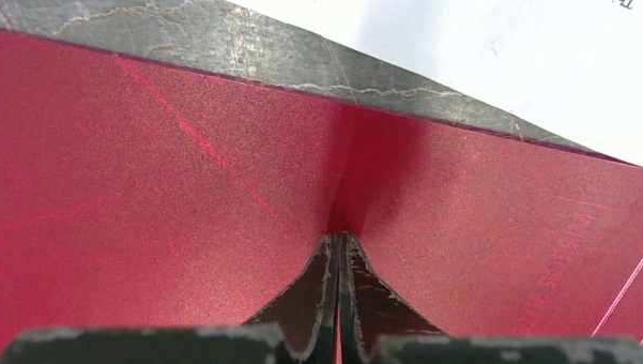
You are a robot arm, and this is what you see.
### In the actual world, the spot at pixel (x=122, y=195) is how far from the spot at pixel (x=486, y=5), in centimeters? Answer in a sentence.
The vector from the spot at pixel (x=122, y=195) to the spot at pixel (x=486, y=5) has a length of 12 cm.

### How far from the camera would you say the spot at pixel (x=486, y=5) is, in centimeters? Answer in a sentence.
The spot at pixel (x=486, y=5) appears at a camera distance of 11 cm.

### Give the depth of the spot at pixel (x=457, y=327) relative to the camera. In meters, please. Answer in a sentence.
The camera sees the spot at pixel (x=457, y=327) at a depth of 0.16 m.

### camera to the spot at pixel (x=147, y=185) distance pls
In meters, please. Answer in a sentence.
The spot at pixel (x=147, y=185) has a depth from the camera of 0.15 m.

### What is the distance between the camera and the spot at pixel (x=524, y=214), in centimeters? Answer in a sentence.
Seen from the camera, the spot at pixel (x=524, y=214) lies at a depth of 14 cm.

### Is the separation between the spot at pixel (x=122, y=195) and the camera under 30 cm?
yes

